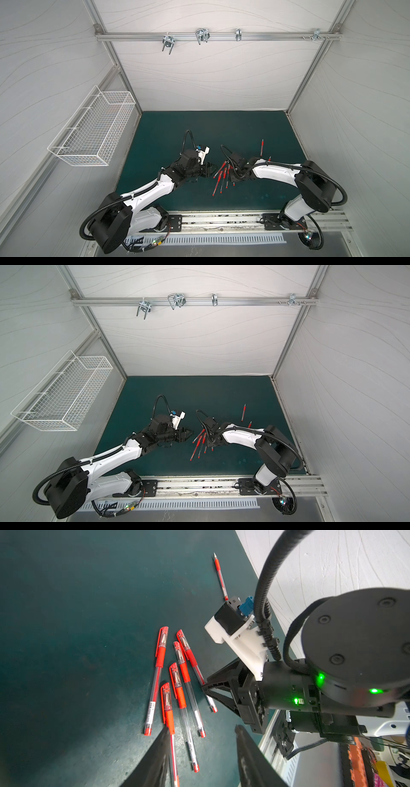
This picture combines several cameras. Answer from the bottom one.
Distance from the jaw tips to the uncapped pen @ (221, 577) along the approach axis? Estimated 362 millimetres.
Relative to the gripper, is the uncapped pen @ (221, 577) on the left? Nope
